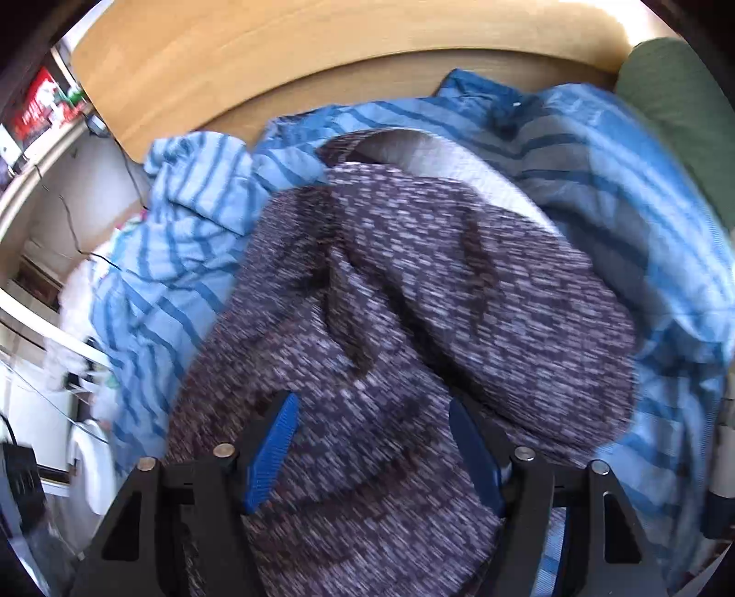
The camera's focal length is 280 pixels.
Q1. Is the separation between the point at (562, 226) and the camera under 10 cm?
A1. nope

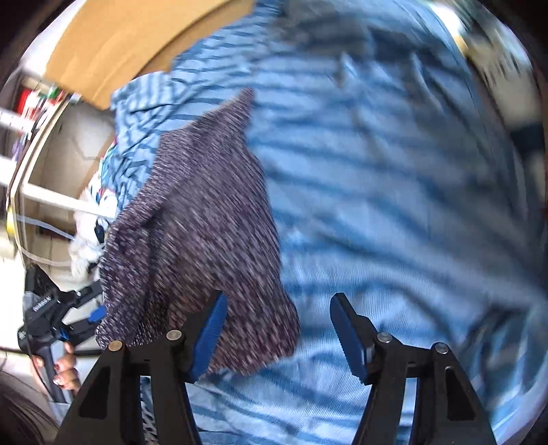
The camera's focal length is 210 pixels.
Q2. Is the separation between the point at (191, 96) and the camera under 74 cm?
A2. yep

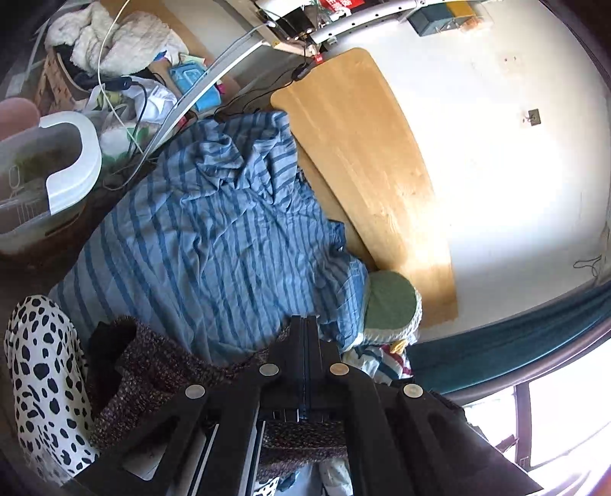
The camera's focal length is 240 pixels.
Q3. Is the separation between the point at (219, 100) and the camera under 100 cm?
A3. yep

